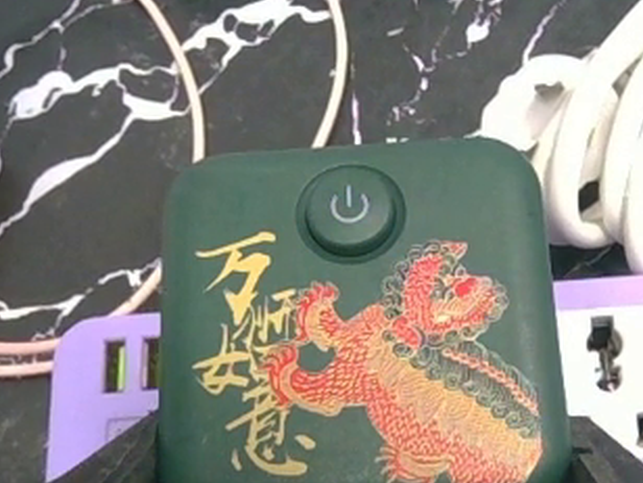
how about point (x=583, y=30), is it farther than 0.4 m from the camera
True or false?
False
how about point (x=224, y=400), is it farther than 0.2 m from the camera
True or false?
False
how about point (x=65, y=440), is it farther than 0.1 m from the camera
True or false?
True
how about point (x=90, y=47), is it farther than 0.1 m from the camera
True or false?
True
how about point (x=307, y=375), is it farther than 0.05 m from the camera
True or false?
True
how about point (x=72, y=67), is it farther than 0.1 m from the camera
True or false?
True
